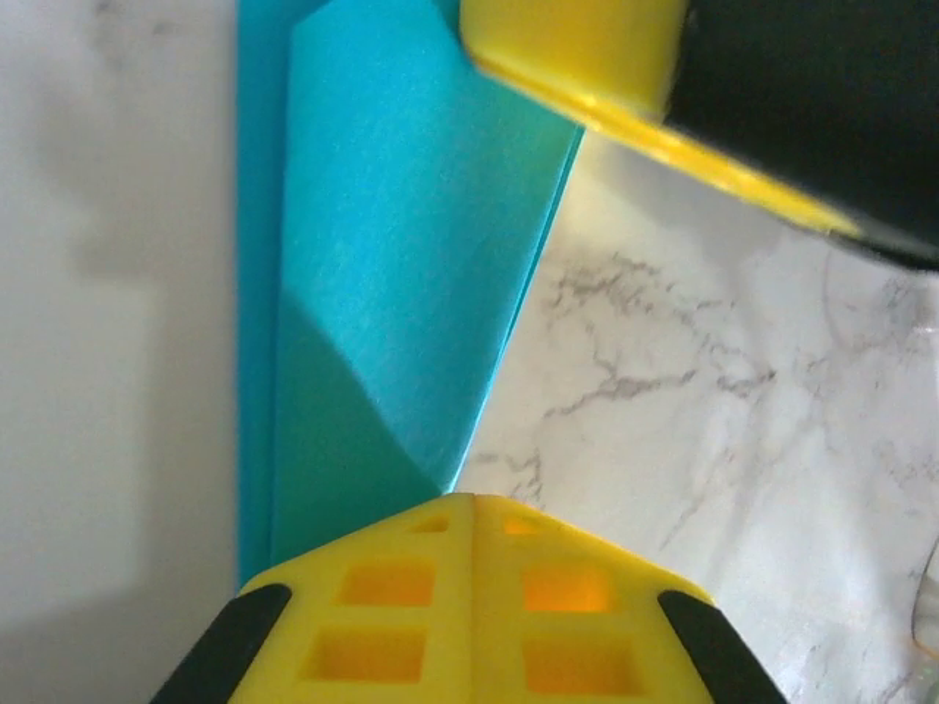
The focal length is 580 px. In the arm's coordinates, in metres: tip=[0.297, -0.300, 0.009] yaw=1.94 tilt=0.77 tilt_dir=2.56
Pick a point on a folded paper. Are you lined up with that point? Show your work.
Folded paper: pixel (385, 280)
Spot straight below the gripper: (469, 526)
Offset right in the image ≈ -0.016 m
Offset up in the image ≈ 0.041 m
Image right, in the arm's axes = (cos(yaw), sin(yaw)) = (cos(1.94), sin(1.94)) = (-0.361, 0.933)
Image up, in the arm's axes = (-sin(yaw), cos(yaw)) = (-0.933, -0.361)
Move = offset right * image right + offset up * image up = -0.016 * (-0.361, 0.933) + 0.041 * (-0.933, -0.361) = (-0.032, -0.030) m
New position = tip + move = (0.297, -0.300) + (-0.032, -0.030) = (0.265, -0.330) m
Distance to move = sqrt((-0.032)^2 + (-0.030)^2) = 0.044 m
Lined up (within 0.02 m)? 0.044 >= 0.02, so no
